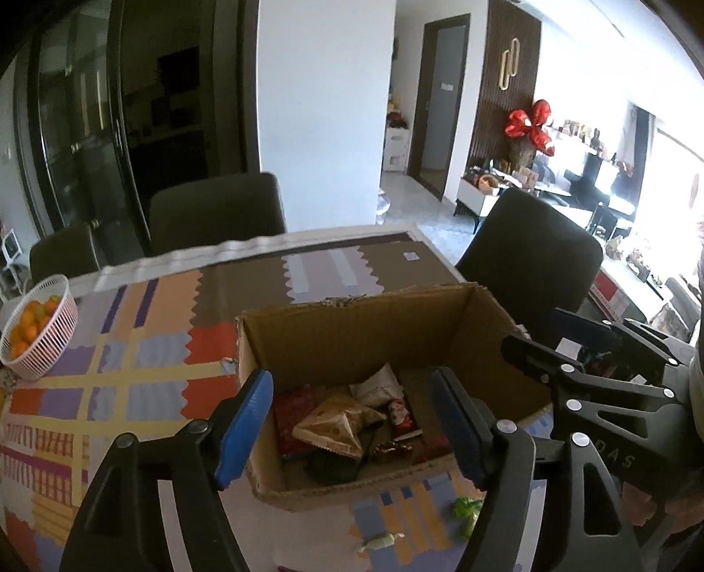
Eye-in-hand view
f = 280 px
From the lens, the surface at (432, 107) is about 2.79m away.
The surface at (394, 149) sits 3.18m from the camera.
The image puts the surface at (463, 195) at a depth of 2.26m.
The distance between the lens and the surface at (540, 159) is 2.44m.
